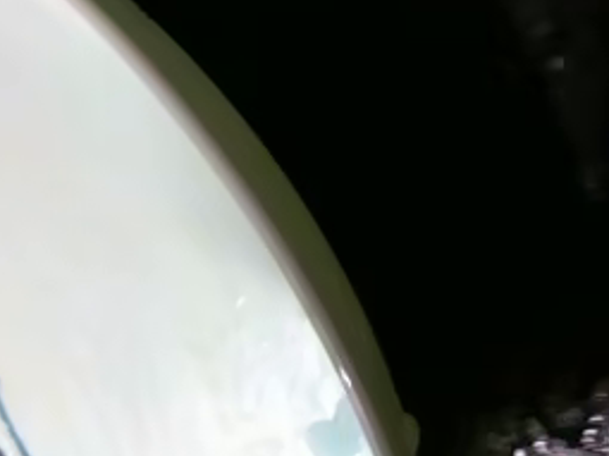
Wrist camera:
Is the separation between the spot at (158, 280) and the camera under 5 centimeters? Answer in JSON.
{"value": false}

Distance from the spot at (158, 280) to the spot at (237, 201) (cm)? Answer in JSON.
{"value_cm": 1.8}

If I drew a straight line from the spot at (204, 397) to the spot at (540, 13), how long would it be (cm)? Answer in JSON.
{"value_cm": 6.5}

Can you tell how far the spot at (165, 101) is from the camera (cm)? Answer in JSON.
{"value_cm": 9.2}

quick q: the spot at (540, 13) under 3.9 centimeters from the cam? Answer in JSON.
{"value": false}

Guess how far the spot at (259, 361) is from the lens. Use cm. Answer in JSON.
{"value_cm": 10.0}

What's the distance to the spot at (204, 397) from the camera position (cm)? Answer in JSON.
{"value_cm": 10.7}

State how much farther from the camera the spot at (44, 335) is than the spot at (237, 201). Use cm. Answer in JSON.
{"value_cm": 2.5}

